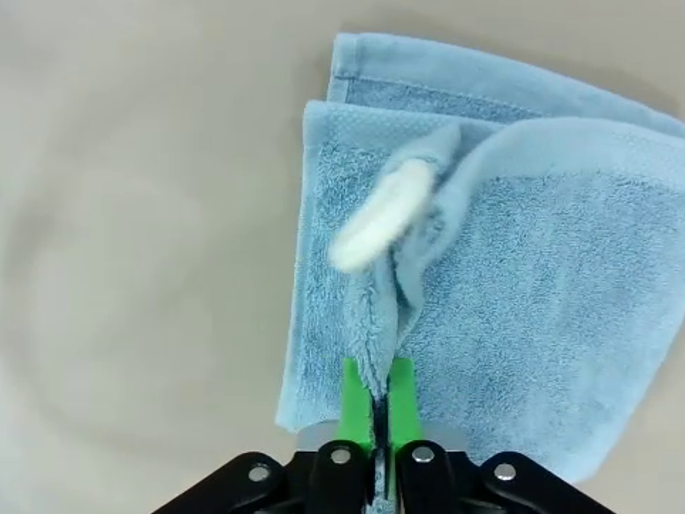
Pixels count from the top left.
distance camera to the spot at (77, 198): 8.6 inches
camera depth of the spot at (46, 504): 12.7 inches
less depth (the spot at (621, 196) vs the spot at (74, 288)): the spot at (621, 196)
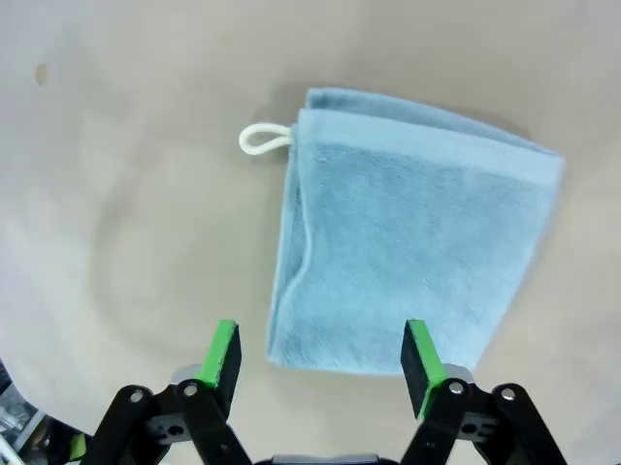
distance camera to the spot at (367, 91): 7.9 inches
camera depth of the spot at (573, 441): 12.3 inches
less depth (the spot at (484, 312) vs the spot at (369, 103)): the spot at (369, 103)
